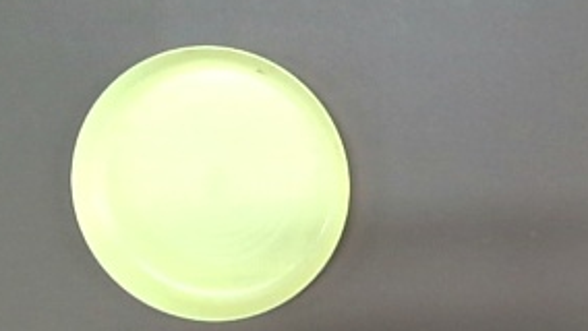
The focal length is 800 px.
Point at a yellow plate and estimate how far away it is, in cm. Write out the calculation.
Pixel: (210, 176)
Endpoints: (71, 183), (348, 183)
Span in the image = 348 - 71 = 277 px
Physical span: about 18.7 cm
Distance from the camera = focal length * physical span / span in the image = 800 * 18.7 / 277 = 54.0 cm
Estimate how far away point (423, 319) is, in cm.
56.6
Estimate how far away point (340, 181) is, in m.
0.545
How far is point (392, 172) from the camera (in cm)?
55.2
